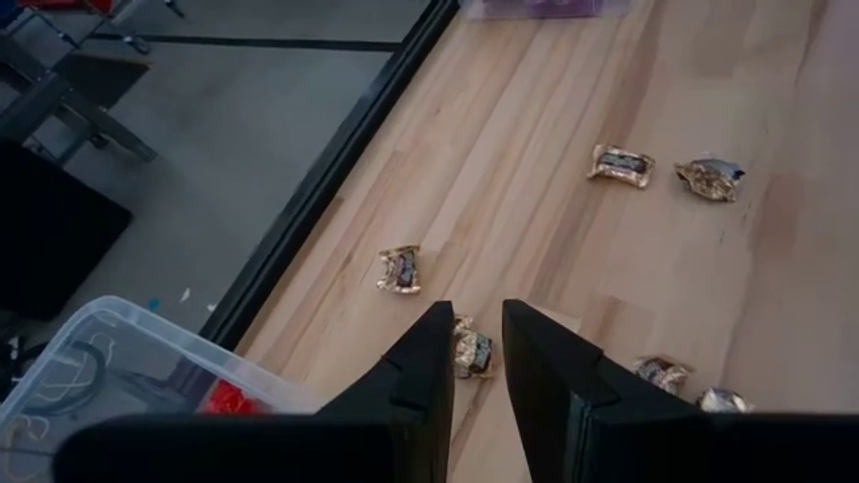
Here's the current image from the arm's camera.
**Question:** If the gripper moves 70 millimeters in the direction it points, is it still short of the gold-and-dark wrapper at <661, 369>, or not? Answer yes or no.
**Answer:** Yes

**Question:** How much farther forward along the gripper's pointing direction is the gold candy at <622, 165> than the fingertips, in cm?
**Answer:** Something like 27.5 centimeters.

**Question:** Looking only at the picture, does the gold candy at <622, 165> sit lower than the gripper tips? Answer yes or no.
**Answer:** No.

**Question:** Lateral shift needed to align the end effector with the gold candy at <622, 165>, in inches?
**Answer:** Probably 5.9 inches to the right.

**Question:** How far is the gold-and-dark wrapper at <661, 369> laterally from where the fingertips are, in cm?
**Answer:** Should be 13.6 centimeters to the right.

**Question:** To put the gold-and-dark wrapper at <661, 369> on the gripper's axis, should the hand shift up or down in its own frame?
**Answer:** It's down in the gripper's frame.

